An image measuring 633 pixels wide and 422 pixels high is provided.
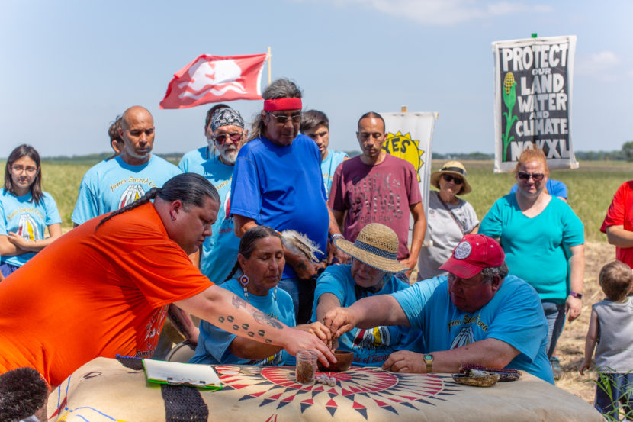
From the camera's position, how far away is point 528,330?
3188 millimetres

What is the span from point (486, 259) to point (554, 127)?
13.0ft

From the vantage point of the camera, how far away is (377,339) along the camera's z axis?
12.5 feet

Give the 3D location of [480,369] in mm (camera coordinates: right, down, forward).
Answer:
(796, 772, 2852)

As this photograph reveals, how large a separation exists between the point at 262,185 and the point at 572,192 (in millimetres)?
31924

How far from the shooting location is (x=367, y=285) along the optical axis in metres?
4.03

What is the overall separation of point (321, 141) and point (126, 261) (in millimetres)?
3800

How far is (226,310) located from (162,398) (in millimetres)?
586

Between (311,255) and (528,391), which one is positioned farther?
(311,255)

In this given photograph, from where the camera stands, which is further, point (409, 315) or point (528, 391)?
point (409, 315)

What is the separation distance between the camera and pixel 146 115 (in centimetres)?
516

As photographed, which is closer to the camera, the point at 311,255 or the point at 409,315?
the point at 409,315

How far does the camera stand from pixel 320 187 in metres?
4.87

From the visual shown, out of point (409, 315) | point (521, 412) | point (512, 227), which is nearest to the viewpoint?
point (521, 412)

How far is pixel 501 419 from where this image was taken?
246 centimetres

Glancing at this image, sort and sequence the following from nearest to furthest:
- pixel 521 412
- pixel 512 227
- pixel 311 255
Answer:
pixel 521 412 → pixel 311 255 → pixel 512 227

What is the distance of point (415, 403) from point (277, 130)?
8.72 feet

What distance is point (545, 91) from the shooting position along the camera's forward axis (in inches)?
266

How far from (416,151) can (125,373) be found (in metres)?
5.30

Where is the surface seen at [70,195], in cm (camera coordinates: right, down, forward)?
(-1100, -68, 2620)

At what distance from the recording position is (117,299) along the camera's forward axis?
286cm

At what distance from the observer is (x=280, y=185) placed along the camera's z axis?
460 centimetres

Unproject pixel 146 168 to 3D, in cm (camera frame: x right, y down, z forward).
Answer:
(-155, -39, 532)
